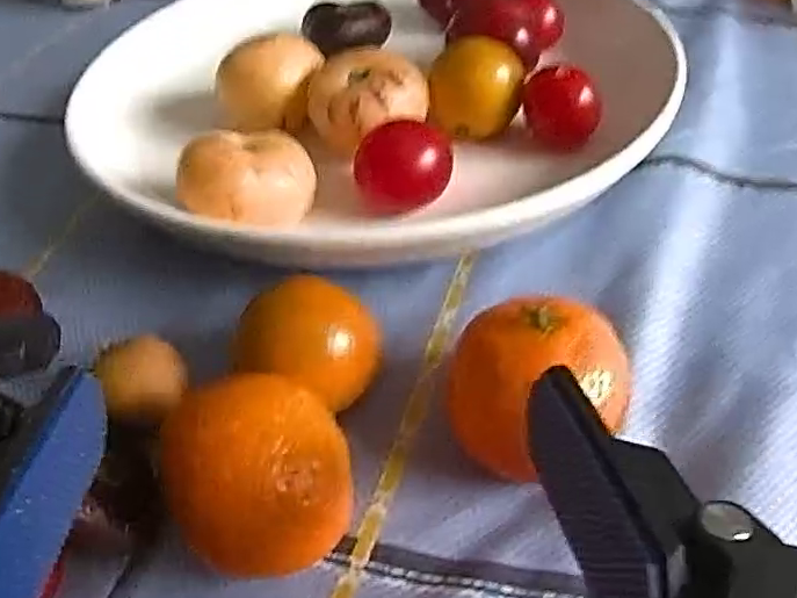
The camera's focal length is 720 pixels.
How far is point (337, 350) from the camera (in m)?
0.174
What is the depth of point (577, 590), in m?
0.136
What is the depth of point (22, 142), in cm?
34.5
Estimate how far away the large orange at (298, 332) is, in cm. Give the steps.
True size ≈ 3.7 cm
Endpoints: (245, 309), (378, 366)
Size in the image = √((378 - 245)² + (366 - 309)²) = 145 px
Distance from the camera = focal length · true size / size in the image = 720 · 3.7 / 145 = 18.4 cm
